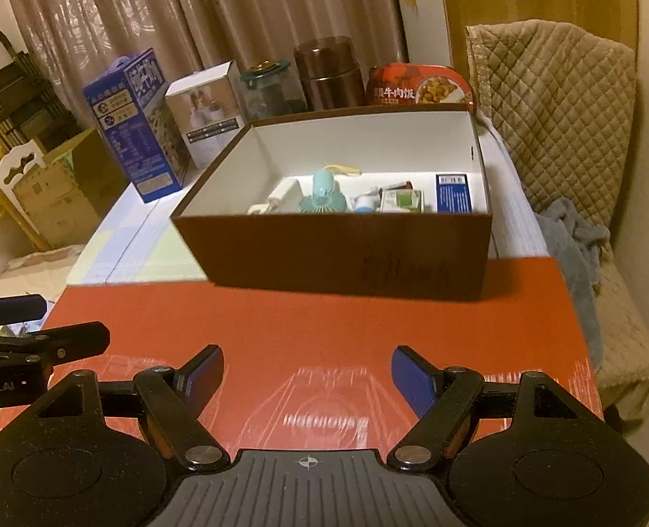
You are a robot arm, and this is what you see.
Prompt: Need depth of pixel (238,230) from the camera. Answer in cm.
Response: about 36.0 centimeters

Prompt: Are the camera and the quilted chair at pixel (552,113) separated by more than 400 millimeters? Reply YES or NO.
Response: YES

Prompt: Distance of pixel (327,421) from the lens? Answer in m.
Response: about 0.301 meters

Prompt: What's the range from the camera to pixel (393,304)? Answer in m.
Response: about 0.379 meters

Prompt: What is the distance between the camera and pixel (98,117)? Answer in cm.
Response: about 51.1 centimeters

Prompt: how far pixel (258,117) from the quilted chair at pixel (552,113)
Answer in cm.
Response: about 60.3 centimeters

